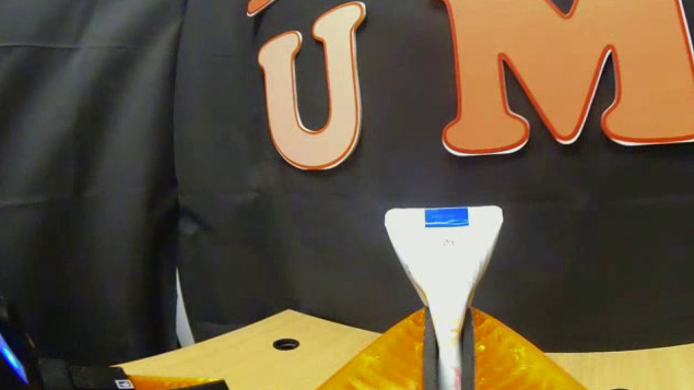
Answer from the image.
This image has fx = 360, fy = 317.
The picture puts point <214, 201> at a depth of 0.81m.
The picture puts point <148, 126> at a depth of 0.77m.
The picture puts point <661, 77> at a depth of 0.24m.
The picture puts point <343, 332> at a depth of 0.68m.
